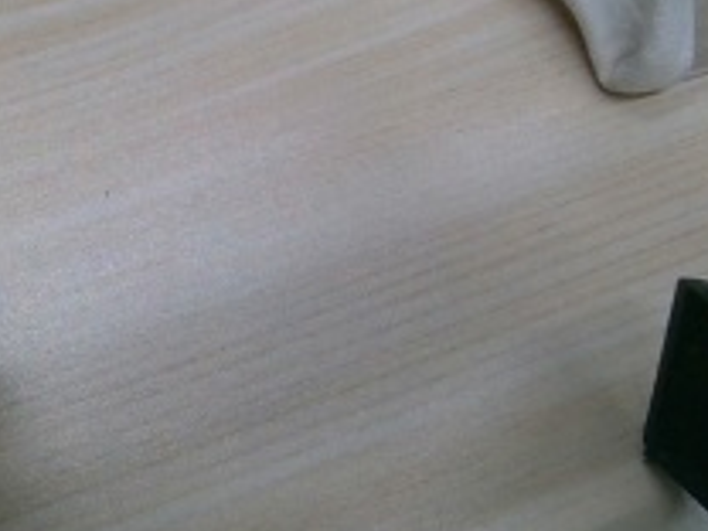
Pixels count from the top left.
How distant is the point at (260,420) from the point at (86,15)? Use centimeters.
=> 7.9
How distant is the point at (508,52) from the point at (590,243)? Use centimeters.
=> 3.8
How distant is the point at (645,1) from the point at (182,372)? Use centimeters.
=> 10.8
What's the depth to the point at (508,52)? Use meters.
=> 0.136
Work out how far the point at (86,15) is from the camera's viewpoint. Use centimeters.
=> 12.7
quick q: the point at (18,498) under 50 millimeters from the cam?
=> no
